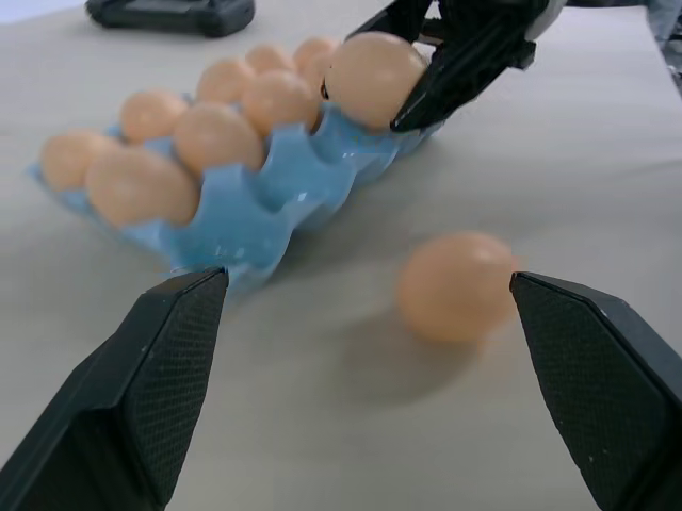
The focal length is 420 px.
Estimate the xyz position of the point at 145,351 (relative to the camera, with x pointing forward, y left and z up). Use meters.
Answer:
(0.063, 0.029, -0.014)

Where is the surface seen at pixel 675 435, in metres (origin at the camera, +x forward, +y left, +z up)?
(0.056, -0.045, -0.024)

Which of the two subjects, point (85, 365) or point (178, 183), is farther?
point (178, 183)

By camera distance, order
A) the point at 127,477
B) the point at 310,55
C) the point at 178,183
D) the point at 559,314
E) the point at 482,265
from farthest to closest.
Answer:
the point at 310,55, the point at 178,183, the point at 482,265, the point at 559,314, the point at 127,477

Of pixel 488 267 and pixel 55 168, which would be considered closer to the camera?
pixel 488 267

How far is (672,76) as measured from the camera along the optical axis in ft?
1.312

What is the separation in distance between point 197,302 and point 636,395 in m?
0.076

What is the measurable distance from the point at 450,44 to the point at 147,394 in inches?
8.32

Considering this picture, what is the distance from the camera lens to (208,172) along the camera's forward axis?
192 millimetres

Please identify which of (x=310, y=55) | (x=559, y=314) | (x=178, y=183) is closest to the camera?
(x=559, y=314)

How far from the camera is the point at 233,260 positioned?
184 mm

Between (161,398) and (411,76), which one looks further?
(411,76)

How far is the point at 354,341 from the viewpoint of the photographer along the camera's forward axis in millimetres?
170

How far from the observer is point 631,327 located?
0.068 m

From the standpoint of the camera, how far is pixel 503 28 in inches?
7.49

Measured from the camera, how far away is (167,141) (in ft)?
0.693

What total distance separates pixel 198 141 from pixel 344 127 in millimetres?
74

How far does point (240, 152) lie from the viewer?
206mm

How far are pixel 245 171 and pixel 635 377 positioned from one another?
17.0cm

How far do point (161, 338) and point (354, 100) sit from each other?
173 millimetres

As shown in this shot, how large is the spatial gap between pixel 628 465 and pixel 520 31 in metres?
0.190

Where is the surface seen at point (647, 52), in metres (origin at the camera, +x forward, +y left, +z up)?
(0.454, -0.335, 0.224)

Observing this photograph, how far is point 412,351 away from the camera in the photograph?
165mm
